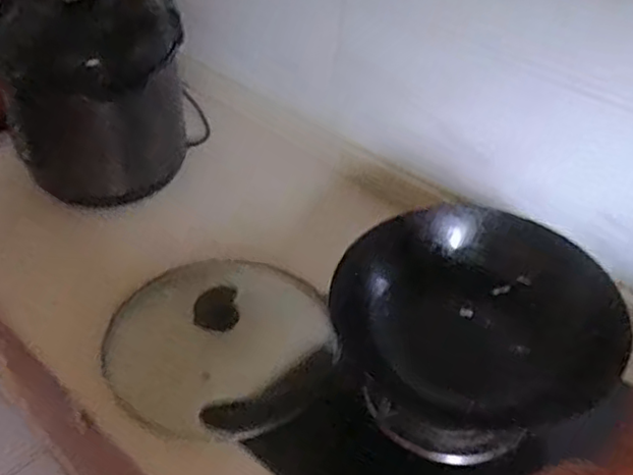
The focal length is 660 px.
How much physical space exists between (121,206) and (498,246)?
25.28 inches

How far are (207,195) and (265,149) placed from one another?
13.1 cm

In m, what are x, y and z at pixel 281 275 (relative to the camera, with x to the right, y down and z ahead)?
(-0.052, 0.057, 0.937)

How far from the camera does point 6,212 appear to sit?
128.3 cm

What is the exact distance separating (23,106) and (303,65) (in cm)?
45.1

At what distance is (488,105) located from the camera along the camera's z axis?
3.702ft

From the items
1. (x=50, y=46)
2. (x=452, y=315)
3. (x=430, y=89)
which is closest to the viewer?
(x=452, y=315)

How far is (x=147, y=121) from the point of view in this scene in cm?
105.2

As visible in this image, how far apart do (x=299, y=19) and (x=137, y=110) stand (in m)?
0.304

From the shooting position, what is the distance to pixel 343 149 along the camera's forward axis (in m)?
1.171

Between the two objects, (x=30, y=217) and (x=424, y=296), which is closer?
(x=424, y=296)

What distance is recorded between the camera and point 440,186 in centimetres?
116.1

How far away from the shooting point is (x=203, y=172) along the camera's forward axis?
117.7cm

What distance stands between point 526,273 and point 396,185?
376 millimetres

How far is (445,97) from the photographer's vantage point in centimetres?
113.5

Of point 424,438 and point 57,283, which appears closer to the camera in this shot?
point 424,438

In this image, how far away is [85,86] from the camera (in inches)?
38.56

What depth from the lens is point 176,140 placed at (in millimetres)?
1122

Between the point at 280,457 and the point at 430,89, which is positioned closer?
the point at 280,457

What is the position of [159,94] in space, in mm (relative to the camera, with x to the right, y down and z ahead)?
(-249, -220, 1046)

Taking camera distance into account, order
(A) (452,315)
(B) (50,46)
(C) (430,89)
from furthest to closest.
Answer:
(C) (430,89) → (B) (50,46) → (A) (452,315)

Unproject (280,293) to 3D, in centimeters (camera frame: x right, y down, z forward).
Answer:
(-5.3, 8.1, 93.6)

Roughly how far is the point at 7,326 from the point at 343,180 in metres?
0.858
